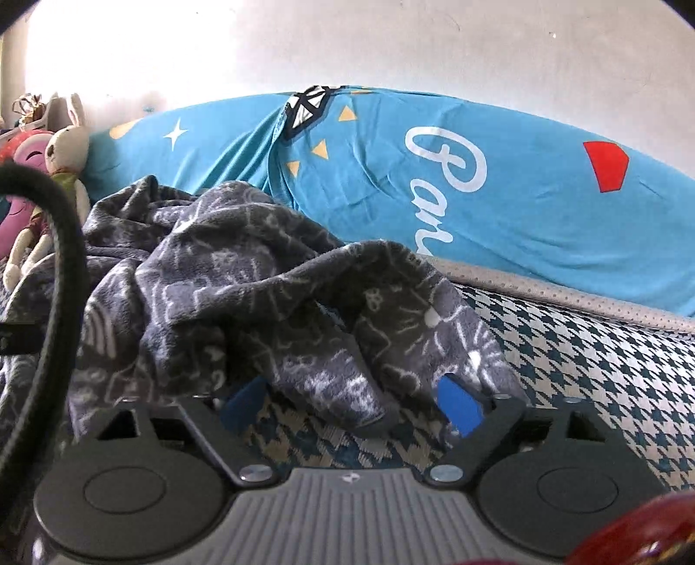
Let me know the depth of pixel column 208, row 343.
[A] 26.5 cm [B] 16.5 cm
B
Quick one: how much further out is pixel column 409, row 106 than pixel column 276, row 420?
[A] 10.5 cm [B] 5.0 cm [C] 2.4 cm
A
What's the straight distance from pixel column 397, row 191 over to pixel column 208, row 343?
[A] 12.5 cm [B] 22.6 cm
B
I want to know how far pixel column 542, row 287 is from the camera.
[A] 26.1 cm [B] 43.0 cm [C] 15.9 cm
A
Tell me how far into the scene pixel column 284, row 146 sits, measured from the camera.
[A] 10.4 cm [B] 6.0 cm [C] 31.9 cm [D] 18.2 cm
C
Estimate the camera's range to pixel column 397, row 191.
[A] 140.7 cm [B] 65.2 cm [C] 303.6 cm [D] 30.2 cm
D
